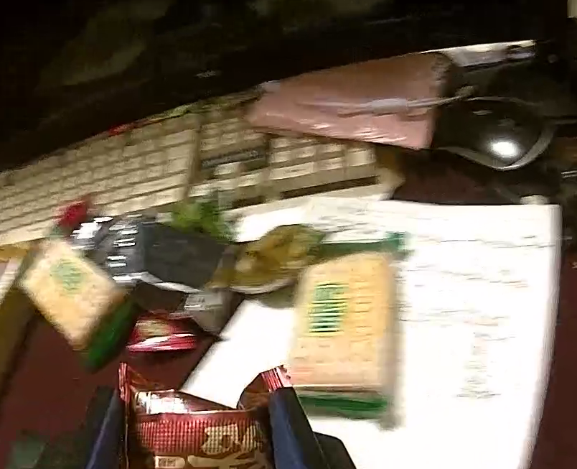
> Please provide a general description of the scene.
The photo shows a cluttered, dark surface with a light-coloured keyboard, a dark mouse and a pinkish pouch-like item towards the back. Several wrapped packets lie in front of them, some on or beside white paper with writing on it. At the bottom edge, the gripper holds a shiny red and brown packet.
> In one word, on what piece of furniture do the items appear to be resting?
Desk
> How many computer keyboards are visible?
One keyboard
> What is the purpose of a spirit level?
A spirit level is used to check whether a surface is horizontal or vertical.
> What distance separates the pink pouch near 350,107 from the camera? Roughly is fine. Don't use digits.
thirty-one centimetres
